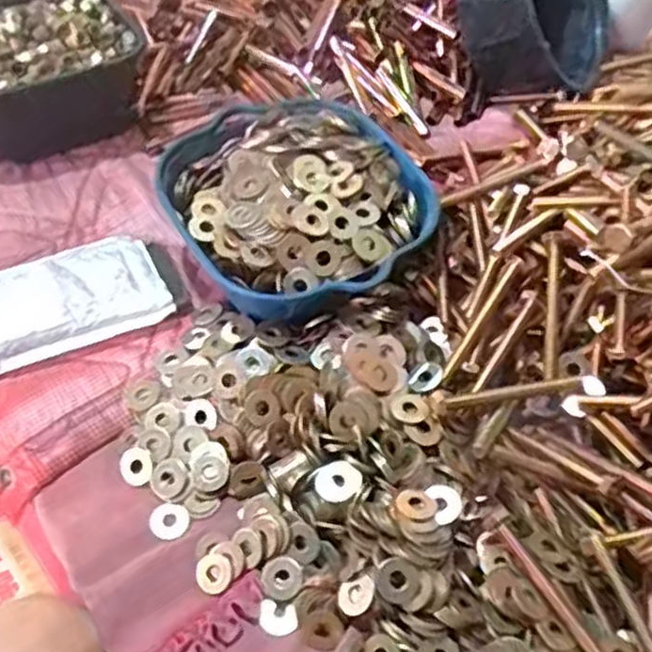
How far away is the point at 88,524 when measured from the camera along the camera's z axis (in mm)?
483

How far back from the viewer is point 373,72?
75.6 cm

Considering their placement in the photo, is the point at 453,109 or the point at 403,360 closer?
the point at 403,360

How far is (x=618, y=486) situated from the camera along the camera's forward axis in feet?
1.472

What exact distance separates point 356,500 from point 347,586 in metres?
0.053

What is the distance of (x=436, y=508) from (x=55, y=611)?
0.773 feet

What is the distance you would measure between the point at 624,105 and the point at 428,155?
17.4cm

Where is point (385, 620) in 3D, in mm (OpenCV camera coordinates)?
(34, 168, 419)

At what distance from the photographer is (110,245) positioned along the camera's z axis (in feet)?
1.978

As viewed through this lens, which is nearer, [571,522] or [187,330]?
[571,522]

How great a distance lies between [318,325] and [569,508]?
0.209 meters

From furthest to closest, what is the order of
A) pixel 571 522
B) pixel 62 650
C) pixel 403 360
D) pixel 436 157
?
1. pixel 436 157
2. pixel 403 360
3. pixel 571 522
4. pixel 62 650

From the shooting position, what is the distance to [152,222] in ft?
2.069

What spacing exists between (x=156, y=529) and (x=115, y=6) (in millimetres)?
477

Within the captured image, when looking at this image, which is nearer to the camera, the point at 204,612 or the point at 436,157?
the point at 204,612

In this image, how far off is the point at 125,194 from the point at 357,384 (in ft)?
0.922

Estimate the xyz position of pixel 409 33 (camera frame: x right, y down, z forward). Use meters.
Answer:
(0.080, -0.281, 0.755)

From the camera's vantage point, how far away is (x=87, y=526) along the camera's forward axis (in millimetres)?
482

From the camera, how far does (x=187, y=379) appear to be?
526 mm

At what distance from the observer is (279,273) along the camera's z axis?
0.528 m

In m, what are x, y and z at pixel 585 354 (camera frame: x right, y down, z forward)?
(0.179, 0.020, 0.524)

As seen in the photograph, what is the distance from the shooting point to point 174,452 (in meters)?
0.502

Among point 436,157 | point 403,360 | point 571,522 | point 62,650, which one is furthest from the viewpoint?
point 436,157
